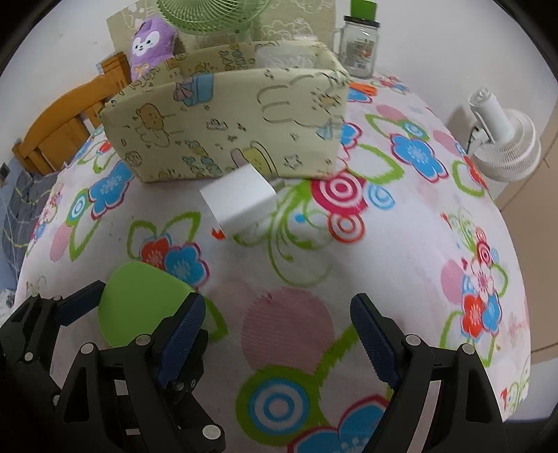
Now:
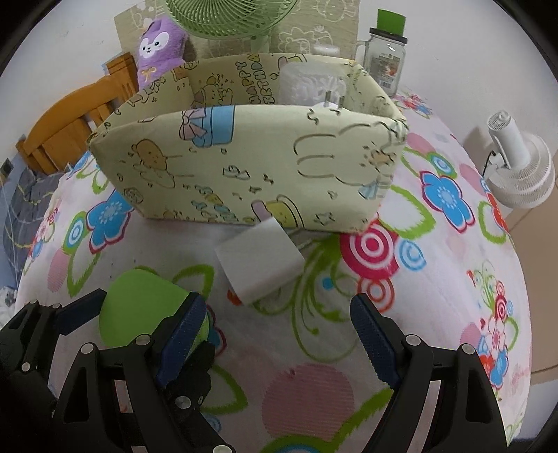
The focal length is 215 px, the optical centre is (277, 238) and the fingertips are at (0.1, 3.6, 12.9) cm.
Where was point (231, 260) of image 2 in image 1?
[214, 196]
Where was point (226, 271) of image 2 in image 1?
[210, 205]
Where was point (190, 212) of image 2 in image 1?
[181, 169]
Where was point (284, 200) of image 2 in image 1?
[257, 146]
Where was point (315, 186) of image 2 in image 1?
[279, 131]
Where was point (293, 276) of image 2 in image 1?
[268, 211]
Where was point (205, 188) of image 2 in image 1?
[193, 142]
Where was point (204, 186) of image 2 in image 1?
[192, 140]
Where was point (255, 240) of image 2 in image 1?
[235, 180]
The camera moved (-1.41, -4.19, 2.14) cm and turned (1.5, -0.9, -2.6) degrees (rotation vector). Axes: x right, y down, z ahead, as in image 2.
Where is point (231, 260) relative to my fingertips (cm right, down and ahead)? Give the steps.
Match in image 1: (214, 196)
Lens distortion: small
Corrected for the turn = (214, 196) rotated by (-1.5, 0.9, 2.6) degrees = (220, 199)
Disparity in y = 199 - 260 = -61 px
Pixels from centre = 199 - 238 = -39 px
Depth = (focal length * move down - pixels from centre * move ahead) / disparity = (215 * (-4.19) - (-39) * 2.14) / (-61) = (-900.85 - (-83.46)) / (-61) = -817.39 / (-61) = 13.4 cm
Right of the camera = (x - centre x) * depth / focal length = (231 - 277) * 13.4 / 215 = -2.9 cm
Down from the camera = (y - centre y) * depth / focal length = (260 - 238) * 13.4 / 215 = 1.4 cm
From the fingertips = (right, down, depth) - fingertips = (-2.9, 1.4, 13.4) - (0.1, 3.6, 12.9) = (-3.0, -2.2, 0.5) cm
If I closed now, would that point be between the fingertips? no
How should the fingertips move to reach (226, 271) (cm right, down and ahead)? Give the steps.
Match in image 1: (210, 205)
Lens distortion: small
Corrected for the turn = (210, 205) rotated by (-1.5, 0.9, 2.6) degrees = (215, 208)
Disparity in y = 208 - 271 = -63 px
Pixels from centre = 208 - 238 = -30 px
Depth = (focal length * move down - pixels from centre * move ahead) / disparity = (215 * (-4.19) - (-30) * 2.14) / (-63) = (-900.85 - (-64.2)) / (-63) = -836.65 / (-63) = 13.3 cm
Right of the camera = (x - centre x) * depth / focal length = (226 - 277) * 13.3 / 215 = -3.2 cm
Down from the camera = (y - centre y) * depth / focal length = (271 - 238) * 13.3 / 215 = 2.0 cm
From the fingertips = (right, down, depth) - fingertips = (-3.2, 2.0, 13.3) - (0.1, 3.6, 12.9) = (-3.3, -1.6, 0.4) cm
If I closed now, would that point be between the fingertips? maybe
